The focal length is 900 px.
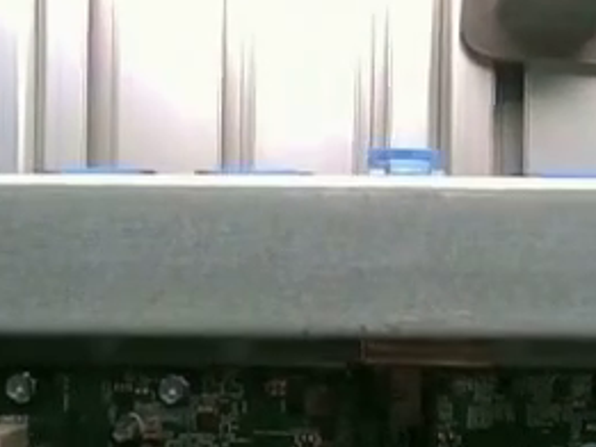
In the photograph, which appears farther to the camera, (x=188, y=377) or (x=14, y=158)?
(x=14, y=158)

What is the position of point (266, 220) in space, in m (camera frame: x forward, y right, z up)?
(0.094, -0.003, 0.000)

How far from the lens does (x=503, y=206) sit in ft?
0.301

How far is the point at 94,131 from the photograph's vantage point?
269 mm

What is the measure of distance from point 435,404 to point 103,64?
13.6 cm

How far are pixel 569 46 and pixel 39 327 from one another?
0.674 feet

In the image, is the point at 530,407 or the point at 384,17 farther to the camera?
the point at 384,17

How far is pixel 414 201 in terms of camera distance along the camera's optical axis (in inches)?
3.64

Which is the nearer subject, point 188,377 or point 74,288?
point 74,288

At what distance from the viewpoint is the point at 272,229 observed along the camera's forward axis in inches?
3.68

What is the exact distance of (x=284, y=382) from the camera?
0.791ft

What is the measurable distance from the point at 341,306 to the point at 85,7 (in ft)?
0.674

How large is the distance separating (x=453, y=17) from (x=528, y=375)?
106 mm

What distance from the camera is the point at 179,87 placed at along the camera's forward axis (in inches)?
10.61

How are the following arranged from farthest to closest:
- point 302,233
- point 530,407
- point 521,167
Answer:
point 521,167, point 530,407, point 302,233

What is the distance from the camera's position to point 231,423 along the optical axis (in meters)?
0.241

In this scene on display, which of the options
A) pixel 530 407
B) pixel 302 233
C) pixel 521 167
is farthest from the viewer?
pixel 521 167

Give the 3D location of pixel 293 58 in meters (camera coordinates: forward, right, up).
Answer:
(0.269, -0.001, 0.047)

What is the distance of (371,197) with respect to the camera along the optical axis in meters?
0.093

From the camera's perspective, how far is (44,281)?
0.095 meters

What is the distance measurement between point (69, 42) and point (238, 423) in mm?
121

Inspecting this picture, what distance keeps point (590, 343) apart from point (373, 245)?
25 mm

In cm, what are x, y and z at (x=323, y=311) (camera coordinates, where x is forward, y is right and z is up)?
(9.3, 0.3, -0.9)
